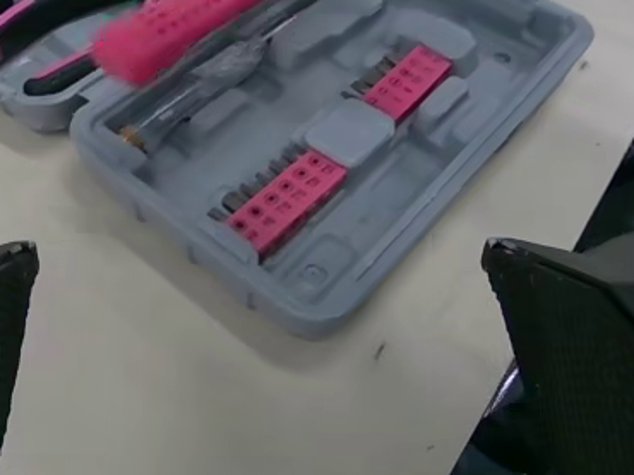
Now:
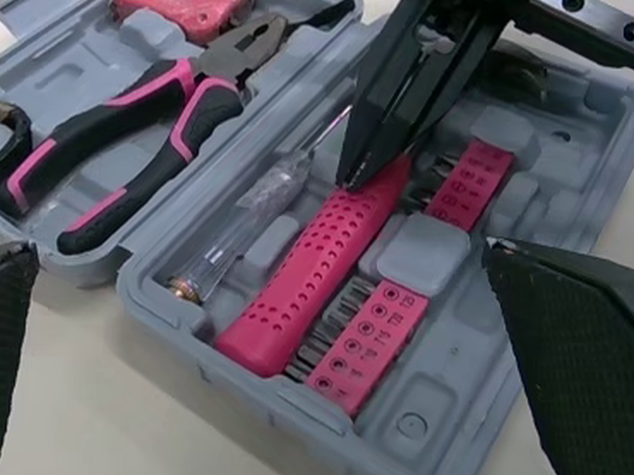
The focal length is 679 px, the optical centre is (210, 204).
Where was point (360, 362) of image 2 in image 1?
[275, 212]
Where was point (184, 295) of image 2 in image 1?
[130, 141]
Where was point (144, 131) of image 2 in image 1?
[120, 5]
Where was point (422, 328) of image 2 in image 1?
[338, 196]
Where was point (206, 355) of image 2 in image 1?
[140, 190]
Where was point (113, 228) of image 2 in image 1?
[75, 79]
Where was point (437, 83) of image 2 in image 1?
moved
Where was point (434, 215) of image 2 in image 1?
[368, 102]
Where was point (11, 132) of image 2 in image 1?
out of view
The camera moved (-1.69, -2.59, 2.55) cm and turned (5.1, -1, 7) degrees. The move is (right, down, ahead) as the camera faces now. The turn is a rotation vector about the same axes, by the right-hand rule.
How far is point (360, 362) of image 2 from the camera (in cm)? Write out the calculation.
In image 1: (275, 212)
Lens distortion: small
Without the rotation = (275, 212) rotated by (-5.1, 1, -7) degrees = (291, 264)
Shift in y = 264 − 362 = -98 px
Pixels from centre = 264 − 204 = 60 px
Depth = (focal length × move down − pixels from centre × move ahead) ÷ shift = (679 × (-2.59) − 60 × 2.55) ÷ (-98) = (-1758.61 − 153) ÷ (-98) = -1911.61 ÷ (-98) = 19.5 cm
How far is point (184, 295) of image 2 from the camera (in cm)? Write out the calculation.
In image 1: (130, 141)
Lens distortion: small
Without the rotation = (130, 141) rotated by (-5.1, 1, -7) degrees = (139, 211)
Shift in y = 211 − 295 = -84 px
Pixels from centre = 211 − 204 = 7 px
Depth = (focal length × move down − pixels from centre × move ahead) ÷ shift = (679 × (-2.59) − 7 × 2.55) ÷ (-84) = (-1758.61 − 17.85) ÷ (-84) = -1776.46 ÷ (-84) = 21.1 cm
